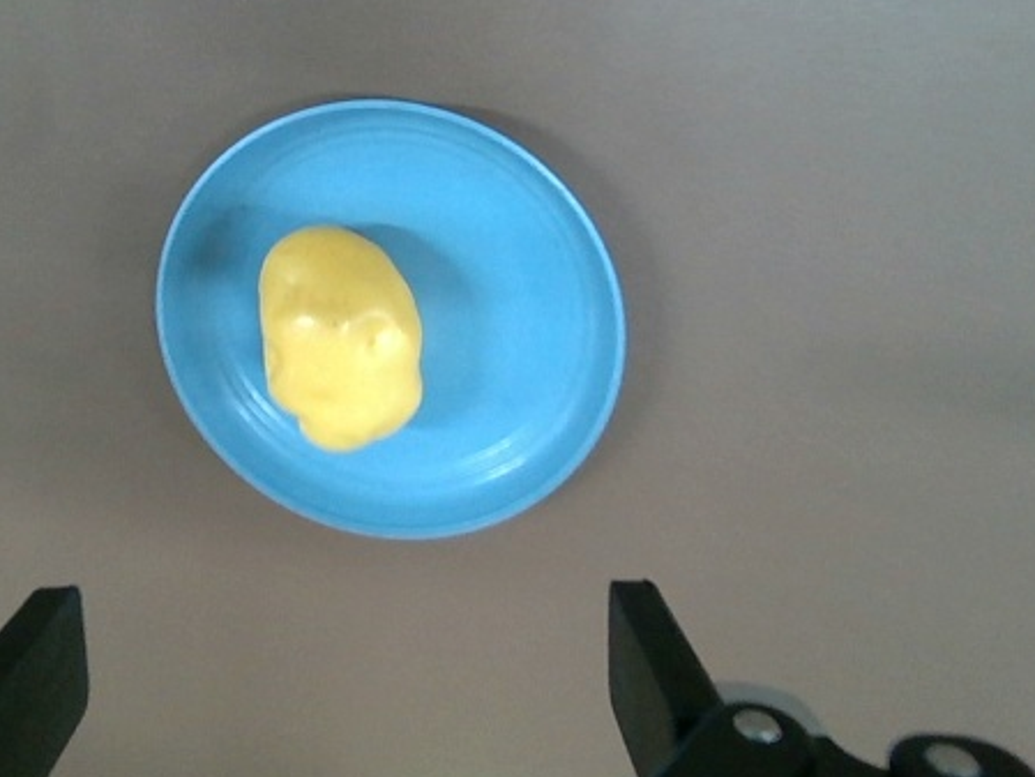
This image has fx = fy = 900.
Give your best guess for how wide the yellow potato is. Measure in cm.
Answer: 6.3
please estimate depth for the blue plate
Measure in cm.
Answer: 37.3
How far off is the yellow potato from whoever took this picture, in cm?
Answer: 33.8
